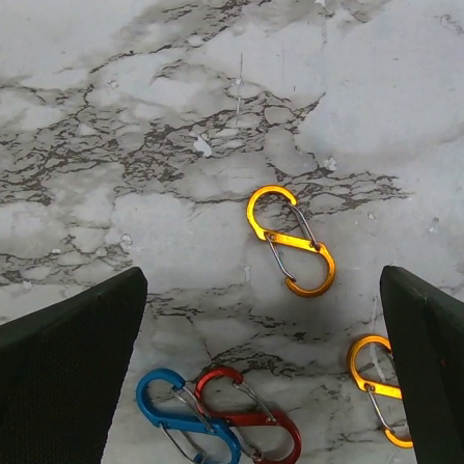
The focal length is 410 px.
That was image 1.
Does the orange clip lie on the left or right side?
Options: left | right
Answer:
right
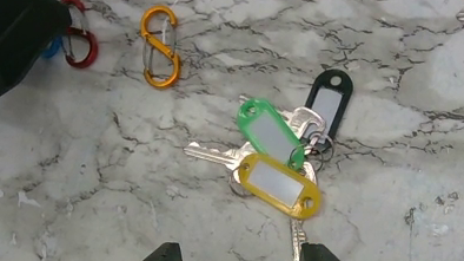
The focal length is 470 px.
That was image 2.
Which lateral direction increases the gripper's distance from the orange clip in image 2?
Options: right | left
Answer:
right
